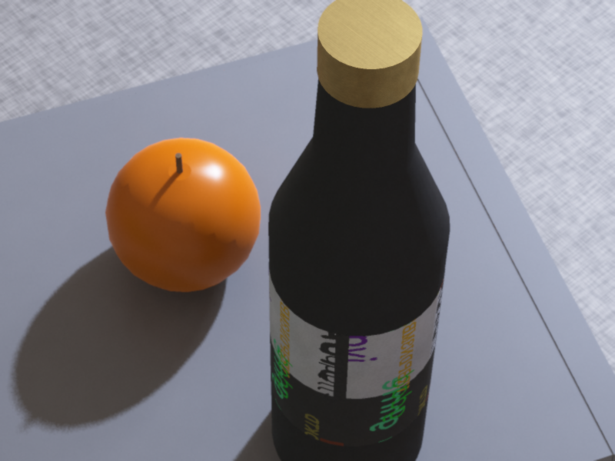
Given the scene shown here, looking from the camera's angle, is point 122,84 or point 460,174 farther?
point 122,84

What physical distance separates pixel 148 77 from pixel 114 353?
2.436ft

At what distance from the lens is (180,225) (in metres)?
0.669

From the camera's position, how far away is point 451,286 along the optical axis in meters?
0.715

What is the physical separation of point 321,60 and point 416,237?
0.078 metres

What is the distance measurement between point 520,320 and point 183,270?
0.141 m

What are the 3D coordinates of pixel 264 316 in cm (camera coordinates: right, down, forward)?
(-1.8, 3.5, 70.6)

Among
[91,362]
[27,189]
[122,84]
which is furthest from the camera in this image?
[122,84]

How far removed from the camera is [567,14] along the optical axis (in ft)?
4.791

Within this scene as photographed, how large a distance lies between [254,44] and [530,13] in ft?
0.781

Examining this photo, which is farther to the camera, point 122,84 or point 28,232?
point 122,84

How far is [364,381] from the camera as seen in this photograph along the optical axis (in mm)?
588

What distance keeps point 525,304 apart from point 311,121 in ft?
0.434

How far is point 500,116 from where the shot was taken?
1393 mm

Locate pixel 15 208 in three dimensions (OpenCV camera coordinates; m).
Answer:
(-0.126, -0.009, 0.737)

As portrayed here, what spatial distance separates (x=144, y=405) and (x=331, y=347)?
0.134 metres

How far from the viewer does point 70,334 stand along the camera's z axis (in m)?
0.700

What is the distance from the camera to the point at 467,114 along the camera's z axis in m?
0.770

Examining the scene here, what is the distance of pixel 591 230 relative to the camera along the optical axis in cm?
132.6

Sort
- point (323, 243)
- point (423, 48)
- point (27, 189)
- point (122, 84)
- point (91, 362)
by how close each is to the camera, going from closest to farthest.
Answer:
point (323, 243), point (91, 362), point (27, 189), point (423, 48), point (122, 84)

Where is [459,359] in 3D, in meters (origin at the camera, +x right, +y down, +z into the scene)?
(0.062, 0.053, 0.695)

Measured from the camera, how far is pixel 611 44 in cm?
144.0
